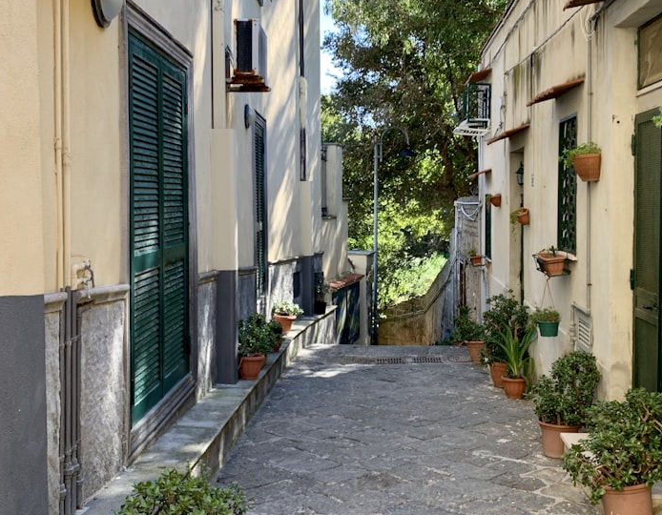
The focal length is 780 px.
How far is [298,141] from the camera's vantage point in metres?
13.1

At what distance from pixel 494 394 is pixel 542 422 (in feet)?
7.41

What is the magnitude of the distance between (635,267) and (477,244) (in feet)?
28.0

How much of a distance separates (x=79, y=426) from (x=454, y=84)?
17.2m

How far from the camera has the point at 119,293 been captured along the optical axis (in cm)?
435

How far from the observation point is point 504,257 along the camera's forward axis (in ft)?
32.2

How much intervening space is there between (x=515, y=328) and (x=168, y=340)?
414 cm

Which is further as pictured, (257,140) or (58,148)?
(257,140)

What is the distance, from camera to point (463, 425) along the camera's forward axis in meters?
6.54

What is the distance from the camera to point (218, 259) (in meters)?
7.15

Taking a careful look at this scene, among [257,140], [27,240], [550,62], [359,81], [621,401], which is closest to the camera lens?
[27,240]

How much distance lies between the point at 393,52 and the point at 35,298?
60.6ft

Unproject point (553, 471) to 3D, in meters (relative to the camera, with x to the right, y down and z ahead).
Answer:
(1.50, 1.44, 5.20)

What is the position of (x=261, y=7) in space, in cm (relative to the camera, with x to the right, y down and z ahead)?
(-93, -339, 1049)

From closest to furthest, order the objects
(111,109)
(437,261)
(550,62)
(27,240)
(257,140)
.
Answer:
1. (27,240)
2. (111,109)
3. (550,62)
4. (257,140)
5. (437,261)

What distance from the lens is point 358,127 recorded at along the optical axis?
70.9 ft

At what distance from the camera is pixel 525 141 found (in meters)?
8.85

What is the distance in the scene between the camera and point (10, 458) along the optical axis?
294cm

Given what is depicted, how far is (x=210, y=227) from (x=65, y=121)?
11.2 ft

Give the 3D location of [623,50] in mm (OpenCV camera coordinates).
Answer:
(1981, -1406, 5148)

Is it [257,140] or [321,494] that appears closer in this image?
[321,494]

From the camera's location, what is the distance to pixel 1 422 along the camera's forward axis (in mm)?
2886

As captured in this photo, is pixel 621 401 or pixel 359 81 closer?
pixel 621 401
